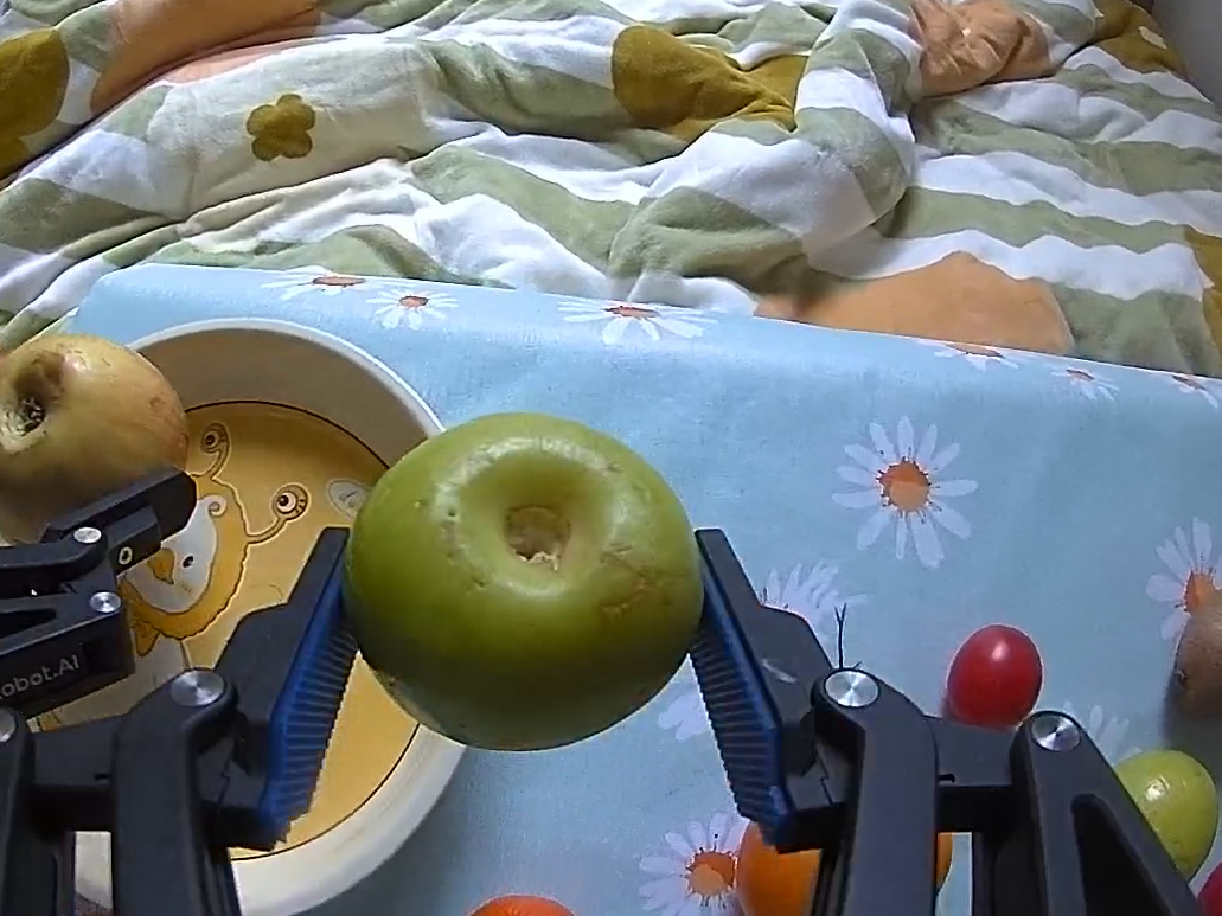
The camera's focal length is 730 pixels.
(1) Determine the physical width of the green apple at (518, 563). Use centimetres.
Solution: 4.7
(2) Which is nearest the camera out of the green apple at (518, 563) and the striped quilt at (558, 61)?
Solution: green apple
